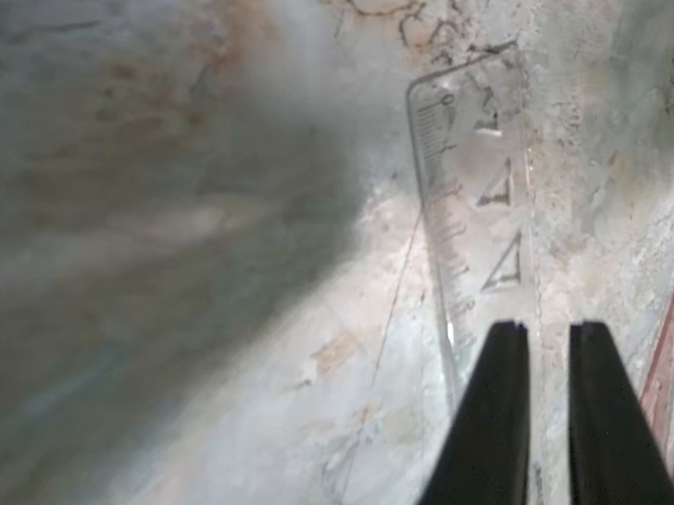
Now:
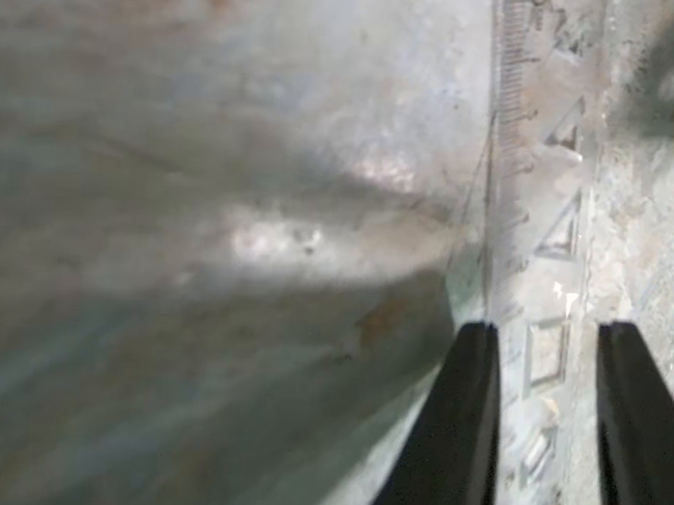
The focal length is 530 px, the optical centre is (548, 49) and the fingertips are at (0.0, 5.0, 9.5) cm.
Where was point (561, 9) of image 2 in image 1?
[487, 87]
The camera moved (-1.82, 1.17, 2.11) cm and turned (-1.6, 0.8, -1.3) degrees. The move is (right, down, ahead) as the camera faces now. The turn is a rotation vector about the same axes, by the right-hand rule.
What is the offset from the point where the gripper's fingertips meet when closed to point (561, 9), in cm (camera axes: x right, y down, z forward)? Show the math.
In image 1: (487, 87)
Lens distortion: small
With the camera's turn undone = (487, 87) rotated by (1.6, -0.8, 1.3) degrees = (479, 71)
Parallax in x = 479 - 561 = -82 px
Pixels from centre = 479 - 548 = -69 px
Depth = (focal length × move right - pixels from centre × move ahead) / parallax = (530 × (-1.82) - (-69) × 2.11) / (-82) = (-964.6 - (-145.59)) / (-82) = -819.01 / (-82) = 10.0 cm
Right of the camera = (x - centre x) × depth / focal length = (561 - 548) × 10.0 / 530 = 0.2 cm
Down from the camera = (y - centre y) × depth / focal length = (9 - 49) × 10.0 / 530 = -0.8 cm
From the fingertips = (right, down, depth) - fingertips = (0.2, -0.8, 10.0) - (0.0, 5.0, 9.5) = (0.2, -5.8, 0.5) cm
Between the fingers? no
